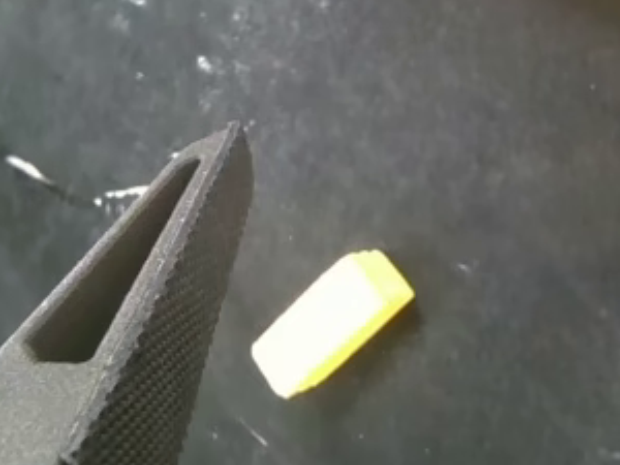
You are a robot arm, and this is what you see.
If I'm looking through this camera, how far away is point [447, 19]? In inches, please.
11.4 inches
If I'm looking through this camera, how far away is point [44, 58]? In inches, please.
16.4 inches
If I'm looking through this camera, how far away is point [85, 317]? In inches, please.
3.7 inches
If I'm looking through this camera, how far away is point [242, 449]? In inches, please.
13.7 inches
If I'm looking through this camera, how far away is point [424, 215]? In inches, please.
11.6 inches
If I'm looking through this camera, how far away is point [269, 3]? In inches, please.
13.3 inches
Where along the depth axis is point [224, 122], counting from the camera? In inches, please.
13.9 inches
